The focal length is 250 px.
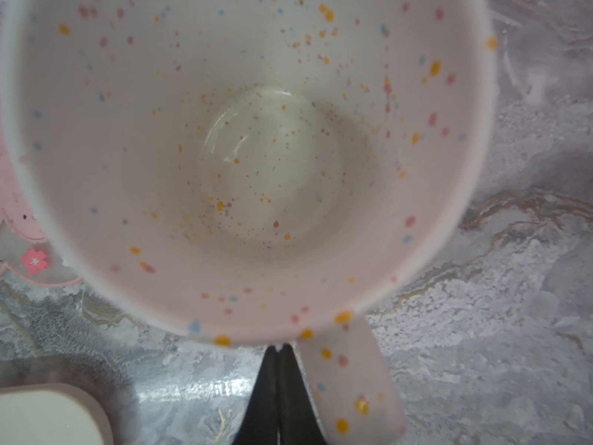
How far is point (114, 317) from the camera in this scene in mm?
143

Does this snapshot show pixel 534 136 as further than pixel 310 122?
Yes

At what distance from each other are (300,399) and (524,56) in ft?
0.67

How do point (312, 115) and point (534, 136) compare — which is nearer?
point (312, 115)

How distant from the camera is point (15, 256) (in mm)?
138

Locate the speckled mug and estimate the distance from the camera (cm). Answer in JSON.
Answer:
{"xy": [247, 154], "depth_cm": 13.2}

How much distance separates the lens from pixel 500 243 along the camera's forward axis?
15.4 cm

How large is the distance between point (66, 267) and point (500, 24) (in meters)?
0.29

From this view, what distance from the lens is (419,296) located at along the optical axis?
153 millimetres

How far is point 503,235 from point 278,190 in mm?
132

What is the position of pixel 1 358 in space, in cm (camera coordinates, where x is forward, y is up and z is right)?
(14.0, -7.8, -18.0)

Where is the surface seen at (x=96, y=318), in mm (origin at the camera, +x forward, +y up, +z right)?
(143, -54, -121)

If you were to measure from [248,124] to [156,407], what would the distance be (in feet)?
0.54

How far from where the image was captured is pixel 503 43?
0.15 m

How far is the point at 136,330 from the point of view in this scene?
0.14 meters

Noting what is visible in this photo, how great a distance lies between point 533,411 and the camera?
0.16 m

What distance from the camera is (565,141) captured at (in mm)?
155
